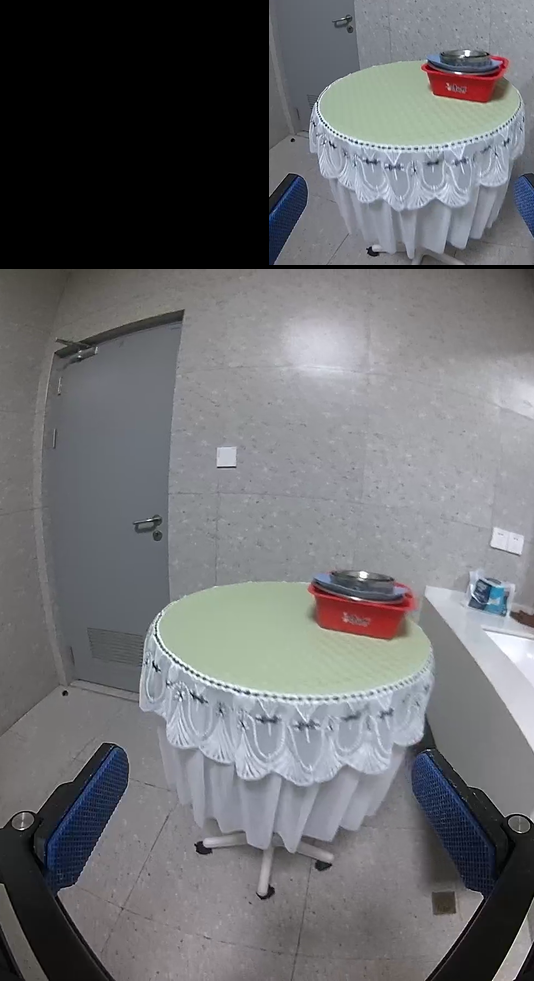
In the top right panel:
* **point 447,152/point 512,94 farther from lens:** point 512,94
* **the shiny steel bowl near 465,57 z distance from camera:** 0.587 metres
* **camera range to the flat blue-grey plate near 435,61:** 0.611 metres
* **lens-to-point 498,15 distance:** 1.109 metres
* **point 447,152 distance from the shiny steel bowl near 465,57:** 0.258 metres
* **point 513,95 observed depth:** 0.621 metres
* **measured depth of point 279,13:** 1.709 metres
